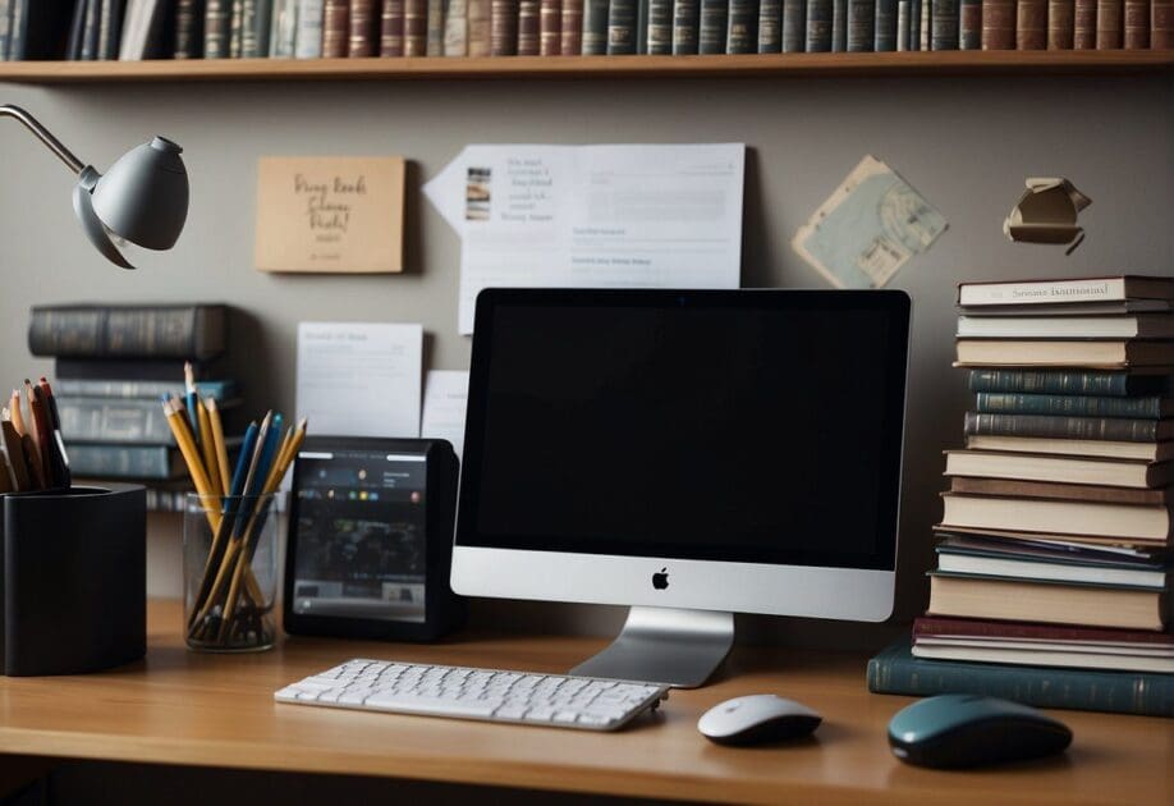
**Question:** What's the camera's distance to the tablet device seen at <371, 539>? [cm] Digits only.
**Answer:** 263.9

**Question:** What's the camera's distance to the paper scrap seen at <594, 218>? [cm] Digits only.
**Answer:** 272.8

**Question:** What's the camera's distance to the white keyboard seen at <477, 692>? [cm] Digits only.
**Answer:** 227.4

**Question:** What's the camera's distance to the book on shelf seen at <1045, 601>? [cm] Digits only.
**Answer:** 235.5

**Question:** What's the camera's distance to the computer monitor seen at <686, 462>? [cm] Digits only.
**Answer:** 248.7

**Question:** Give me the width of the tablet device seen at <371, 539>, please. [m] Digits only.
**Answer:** 0.193

